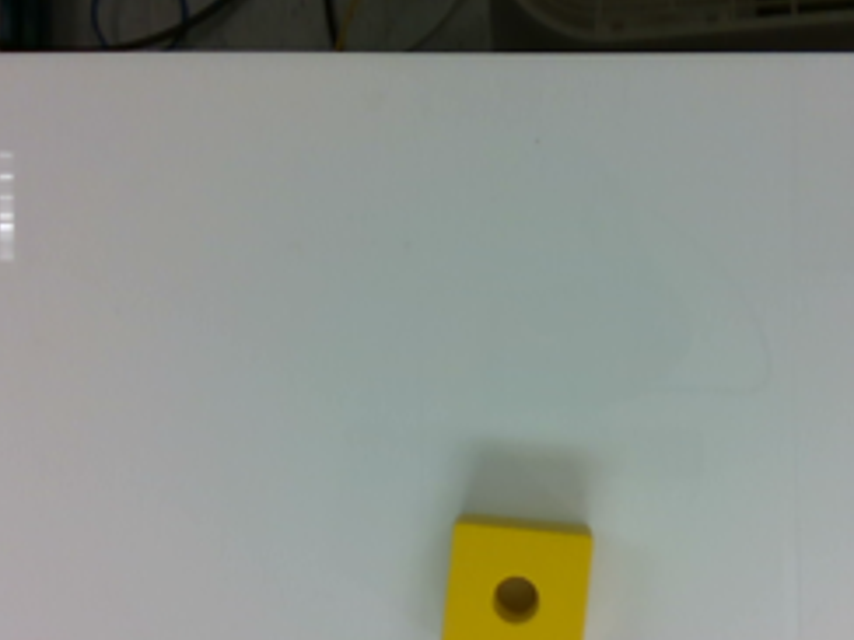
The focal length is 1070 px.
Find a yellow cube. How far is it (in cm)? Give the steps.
Location: (516, 610)
Edges: (450, 589), (586, 602)
Apparent span = √((586 − 450)² + (602 − 589)²) = 137 px
Actual span ≈ 4.7 cm
Depth = focal length × actual span / apparent span = 1070 × 4.7 / 137 = 36.7 cm
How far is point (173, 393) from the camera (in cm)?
39.6
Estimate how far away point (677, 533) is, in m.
0.396
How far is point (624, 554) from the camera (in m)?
0.396
